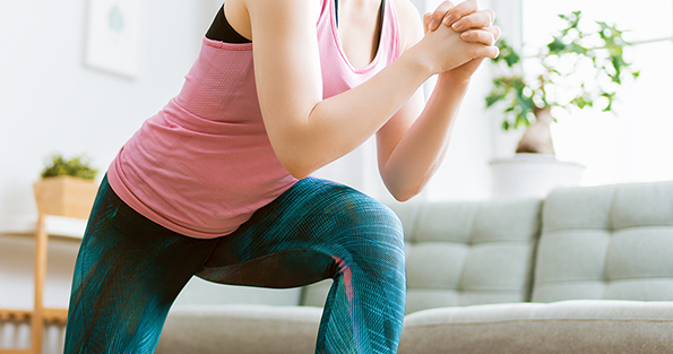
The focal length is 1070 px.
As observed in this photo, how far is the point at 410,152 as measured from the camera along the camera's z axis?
1468 millimetres

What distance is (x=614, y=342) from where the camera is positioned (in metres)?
2.02

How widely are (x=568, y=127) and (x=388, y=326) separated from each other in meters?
2.64

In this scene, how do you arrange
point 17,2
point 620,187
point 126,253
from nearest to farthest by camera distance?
point 126,253
point 620,187
point 17,2

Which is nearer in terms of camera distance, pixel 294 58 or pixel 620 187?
pixel 294 58

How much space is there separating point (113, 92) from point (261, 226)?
251 centimetres

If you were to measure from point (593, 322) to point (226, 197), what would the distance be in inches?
37.6

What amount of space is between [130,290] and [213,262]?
12cm

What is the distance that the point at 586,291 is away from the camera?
2.74 m

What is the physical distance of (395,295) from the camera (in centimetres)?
128

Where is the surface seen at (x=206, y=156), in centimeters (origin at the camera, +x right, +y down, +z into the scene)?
(-17, -3, 136)

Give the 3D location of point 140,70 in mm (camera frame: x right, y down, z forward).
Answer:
(-718, -390, 3890)

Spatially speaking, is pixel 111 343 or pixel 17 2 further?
pixel 17 2

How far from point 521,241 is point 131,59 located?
5.39 feet

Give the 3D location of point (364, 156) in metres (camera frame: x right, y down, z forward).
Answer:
(0.10, -0.07, 3.71)

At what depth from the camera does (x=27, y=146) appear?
345 cm

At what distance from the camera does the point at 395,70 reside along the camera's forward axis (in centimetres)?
121

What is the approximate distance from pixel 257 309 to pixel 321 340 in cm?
132

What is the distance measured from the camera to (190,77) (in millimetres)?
1421

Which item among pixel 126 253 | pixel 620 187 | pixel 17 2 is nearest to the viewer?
pixel 126 253

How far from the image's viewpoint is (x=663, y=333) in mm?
1985

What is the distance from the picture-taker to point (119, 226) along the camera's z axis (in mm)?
1441

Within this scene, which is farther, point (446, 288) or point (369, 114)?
point (446, 288)
